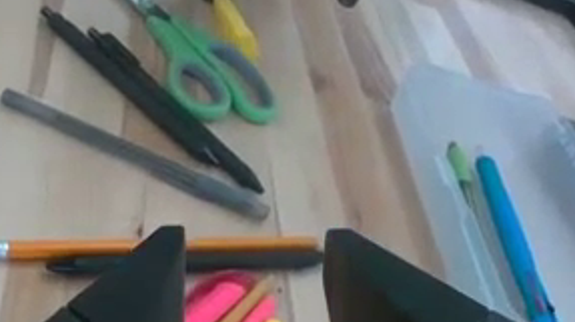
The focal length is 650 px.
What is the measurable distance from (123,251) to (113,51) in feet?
0.47

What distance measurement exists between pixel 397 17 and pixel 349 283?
0.54 meters

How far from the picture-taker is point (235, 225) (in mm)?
331

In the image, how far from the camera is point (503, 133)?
1.676 ft

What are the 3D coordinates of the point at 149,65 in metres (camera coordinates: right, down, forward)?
(-0.085, -0.059, 0.389)

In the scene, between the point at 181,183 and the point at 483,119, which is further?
the point at 483,119

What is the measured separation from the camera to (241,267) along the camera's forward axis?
30.9 cm

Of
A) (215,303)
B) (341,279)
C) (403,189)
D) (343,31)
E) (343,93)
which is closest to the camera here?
(341,279)

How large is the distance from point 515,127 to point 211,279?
30.8cm

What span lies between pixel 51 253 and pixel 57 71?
0.13 m

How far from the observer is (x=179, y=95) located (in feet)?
1.23

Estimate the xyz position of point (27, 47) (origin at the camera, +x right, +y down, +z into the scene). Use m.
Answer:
(-0.147, -0.064, 0.349)

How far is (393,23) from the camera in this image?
23.25 inches

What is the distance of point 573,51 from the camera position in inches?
29.26

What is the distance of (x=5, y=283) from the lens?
249 mm

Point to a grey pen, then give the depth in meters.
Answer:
(125, 151), 0.326 meters

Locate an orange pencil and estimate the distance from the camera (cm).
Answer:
[65, 251], 26.6 cm

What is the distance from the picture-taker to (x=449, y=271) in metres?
0.38

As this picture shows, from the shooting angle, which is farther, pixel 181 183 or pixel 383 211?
pixel 383 211
